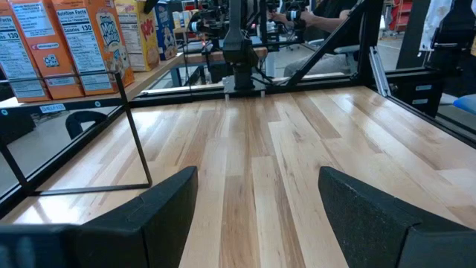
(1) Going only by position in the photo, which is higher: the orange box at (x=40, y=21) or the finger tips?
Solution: The orange box at (x=40, y=21)
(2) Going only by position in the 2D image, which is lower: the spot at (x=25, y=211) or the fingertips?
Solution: The spot at (x=25, y=211)
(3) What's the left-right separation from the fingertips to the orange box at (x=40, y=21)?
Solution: Left 24.6 centimetres
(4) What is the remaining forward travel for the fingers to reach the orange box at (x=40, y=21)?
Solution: 21.3 centimetres
